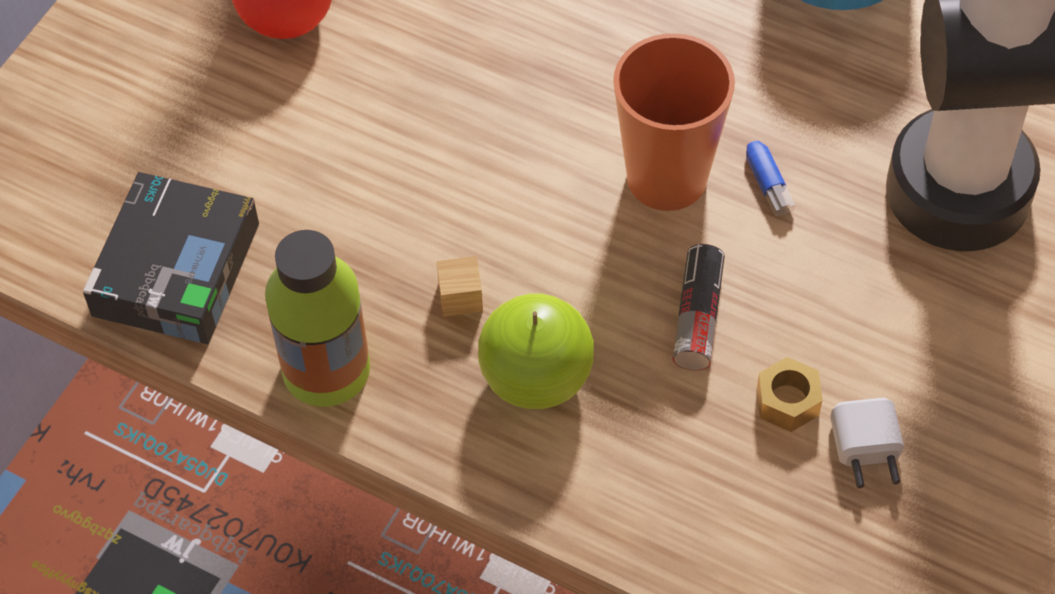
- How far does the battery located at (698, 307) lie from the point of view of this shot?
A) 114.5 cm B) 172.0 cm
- A)
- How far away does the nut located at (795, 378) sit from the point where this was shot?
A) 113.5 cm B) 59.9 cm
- A)
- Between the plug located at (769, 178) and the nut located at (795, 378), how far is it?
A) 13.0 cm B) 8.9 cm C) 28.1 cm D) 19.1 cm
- A)
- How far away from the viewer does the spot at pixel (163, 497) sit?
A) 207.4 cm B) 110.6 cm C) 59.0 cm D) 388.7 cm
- A)
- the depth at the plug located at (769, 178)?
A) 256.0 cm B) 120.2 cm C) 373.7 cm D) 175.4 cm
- B)
